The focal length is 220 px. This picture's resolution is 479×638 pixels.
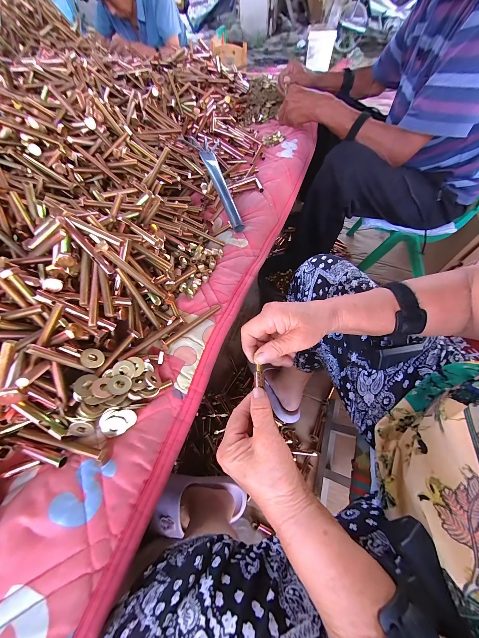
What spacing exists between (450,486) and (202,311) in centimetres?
33.8

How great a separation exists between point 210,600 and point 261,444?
0.117 metres

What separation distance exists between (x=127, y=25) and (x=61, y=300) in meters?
1.804

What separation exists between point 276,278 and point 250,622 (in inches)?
31.64

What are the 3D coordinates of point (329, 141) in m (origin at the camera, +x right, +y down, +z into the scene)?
(0.294, -0.582, 0.727)

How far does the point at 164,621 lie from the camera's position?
159 mm

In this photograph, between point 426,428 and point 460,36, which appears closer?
point 426,428

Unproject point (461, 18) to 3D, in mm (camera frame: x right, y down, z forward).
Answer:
(429, -582, 430)

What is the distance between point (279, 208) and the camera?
521 mm

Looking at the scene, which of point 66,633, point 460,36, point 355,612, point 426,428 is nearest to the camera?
point 355,612

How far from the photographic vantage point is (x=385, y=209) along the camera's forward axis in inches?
24.65

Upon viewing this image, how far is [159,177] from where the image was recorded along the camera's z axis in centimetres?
46.2

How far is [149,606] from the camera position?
0.177 meters

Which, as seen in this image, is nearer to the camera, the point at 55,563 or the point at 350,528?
the point at 55,563

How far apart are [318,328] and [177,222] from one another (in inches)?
12.47

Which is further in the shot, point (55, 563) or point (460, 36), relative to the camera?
point (460, 36)

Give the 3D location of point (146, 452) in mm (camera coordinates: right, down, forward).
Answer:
(-103, 148, 246)

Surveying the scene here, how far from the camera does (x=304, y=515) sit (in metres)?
0.178

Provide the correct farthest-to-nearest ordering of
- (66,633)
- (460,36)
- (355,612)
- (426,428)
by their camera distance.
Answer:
(460,36)
(426,428)
(66,633)
(355,612)

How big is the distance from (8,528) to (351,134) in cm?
92.1

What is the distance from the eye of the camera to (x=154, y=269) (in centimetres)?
34.2

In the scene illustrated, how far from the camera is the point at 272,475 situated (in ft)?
0.615

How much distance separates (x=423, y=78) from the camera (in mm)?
504
